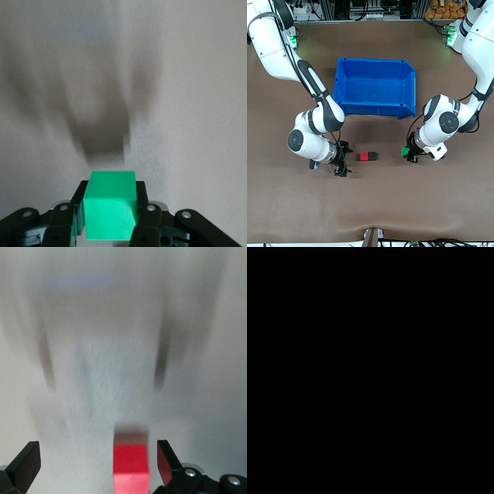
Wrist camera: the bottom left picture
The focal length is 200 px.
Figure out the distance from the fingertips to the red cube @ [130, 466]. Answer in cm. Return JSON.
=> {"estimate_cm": 5.5}
